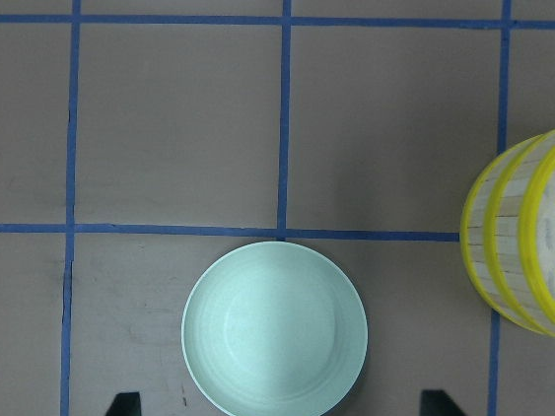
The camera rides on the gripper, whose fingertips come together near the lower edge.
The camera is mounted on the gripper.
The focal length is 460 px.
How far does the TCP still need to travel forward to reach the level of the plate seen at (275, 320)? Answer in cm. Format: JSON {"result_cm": 34.9}
